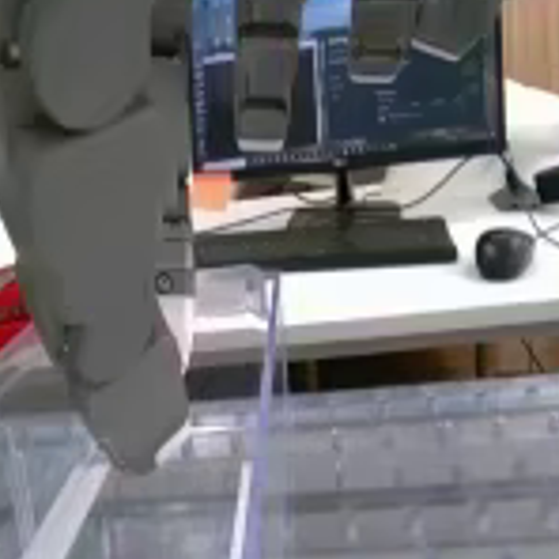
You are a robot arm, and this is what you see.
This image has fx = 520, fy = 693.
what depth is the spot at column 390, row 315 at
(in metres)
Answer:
0.562 m from the camera.
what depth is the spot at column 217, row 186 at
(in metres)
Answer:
0.909 m from the camera.
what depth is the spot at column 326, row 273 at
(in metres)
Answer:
0.704 m from the camera.
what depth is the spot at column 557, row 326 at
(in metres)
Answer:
0.560 m from the camera.
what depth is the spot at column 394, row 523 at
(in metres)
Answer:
0.198 m from the camera.
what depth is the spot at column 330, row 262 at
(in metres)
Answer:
0.718 m from the camera.
